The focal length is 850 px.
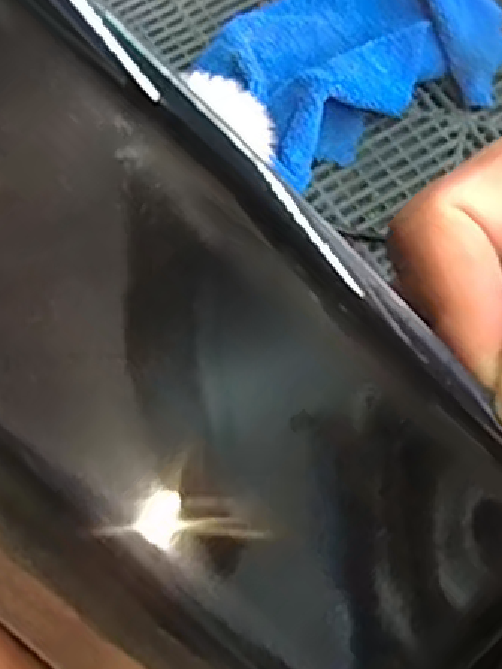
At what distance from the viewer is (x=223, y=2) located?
764mm

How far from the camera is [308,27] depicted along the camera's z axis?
2.330 ft

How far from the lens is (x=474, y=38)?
0.688 m

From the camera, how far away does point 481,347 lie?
161mm

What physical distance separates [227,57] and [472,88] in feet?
0.683

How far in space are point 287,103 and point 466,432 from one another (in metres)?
0.566

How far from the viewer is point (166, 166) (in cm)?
14.6

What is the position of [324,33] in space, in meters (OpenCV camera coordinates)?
(0.064, -0.260, 0.706)

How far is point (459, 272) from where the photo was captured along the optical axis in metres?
0.169

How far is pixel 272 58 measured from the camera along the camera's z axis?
698mm

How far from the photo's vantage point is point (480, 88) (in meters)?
0.692

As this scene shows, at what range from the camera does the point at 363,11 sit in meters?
0.706

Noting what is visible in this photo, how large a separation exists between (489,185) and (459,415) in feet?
0.174

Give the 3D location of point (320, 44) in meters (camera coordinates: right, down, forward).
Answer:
(0.059, -0.249, 0.700)

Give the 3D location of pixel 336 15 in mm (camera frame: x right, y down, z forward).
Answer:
(75, -278, 711)
